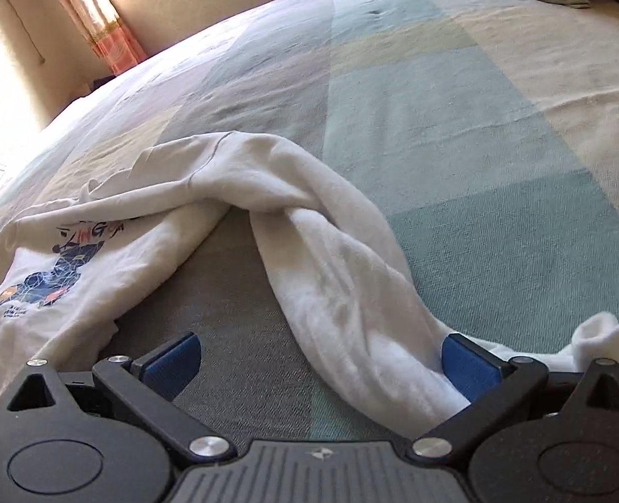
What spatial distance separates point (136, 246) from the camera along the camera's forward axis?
264 mm

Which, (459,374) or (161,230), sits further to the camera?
(161,230)

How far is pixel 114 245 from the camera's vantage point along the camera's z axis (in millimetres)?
314

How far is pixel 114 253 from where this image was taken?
295mm

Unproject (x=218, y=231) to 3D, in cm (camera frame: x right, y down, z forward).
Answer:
(-6.7, -1.5, 27.1)

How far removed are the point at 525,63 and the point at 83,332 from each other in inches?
16.73

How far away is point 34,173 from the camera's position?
2.503ft

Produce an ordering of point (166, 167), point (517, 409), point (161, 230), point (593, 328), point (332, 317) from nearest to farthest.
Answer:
point (517, 409) < point (593, 328) < point (332, 317) < point (161, 230) < point (166, 167)

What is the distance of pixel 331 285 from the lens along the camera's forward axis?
6.12 inches

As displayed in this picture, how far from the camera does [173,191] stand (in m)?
0.281

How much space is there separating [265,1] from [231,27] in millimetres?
1307

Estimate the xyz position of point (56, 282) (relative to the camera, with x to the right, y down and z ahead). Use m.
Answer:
(-0.235, 0.029, 0.294)

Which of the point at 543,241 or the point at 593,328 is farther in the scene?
the point at 543,241

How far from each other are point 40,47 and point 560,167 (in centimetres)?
307.1

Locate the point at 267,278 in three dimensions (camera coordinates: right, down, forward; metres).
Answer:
(-0.025, 0.016, 0.223)

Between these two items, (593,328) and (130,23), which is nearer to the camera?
(593,328)

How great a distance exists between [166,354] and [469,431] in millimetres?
84

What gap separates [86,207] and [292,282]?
0.272 m

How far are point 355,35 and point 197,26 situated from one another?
221.8 cm

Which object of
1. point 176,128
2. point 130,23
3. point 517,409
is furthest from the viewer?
point 130,23

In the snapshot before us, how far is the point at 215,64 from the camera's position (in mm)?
652

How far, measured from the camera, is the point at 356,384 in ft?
0.418

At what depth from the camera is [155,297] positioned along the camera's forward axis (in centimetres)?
25.0
